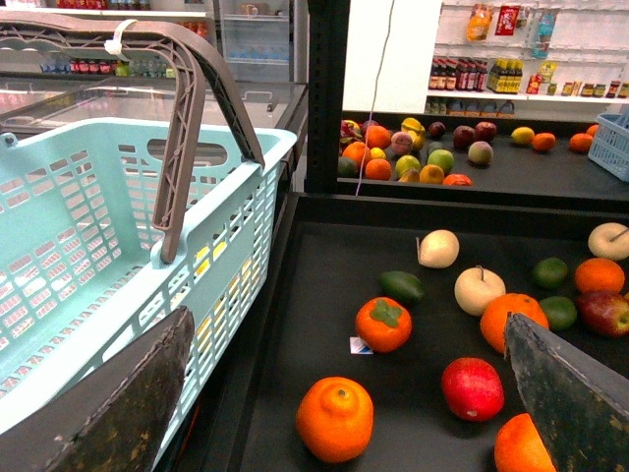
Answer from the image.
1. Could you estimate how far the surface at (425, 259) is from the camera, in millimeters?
799mm
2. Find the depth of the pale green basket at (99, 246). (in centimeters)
49.4cm
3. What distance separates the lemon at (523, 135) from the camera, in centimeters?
150.4cm
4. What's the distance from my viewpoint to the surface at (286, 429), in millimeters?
499mm
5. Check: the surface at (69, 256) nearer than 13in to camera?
nope
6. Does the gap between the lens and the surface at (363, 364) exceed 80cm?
nope
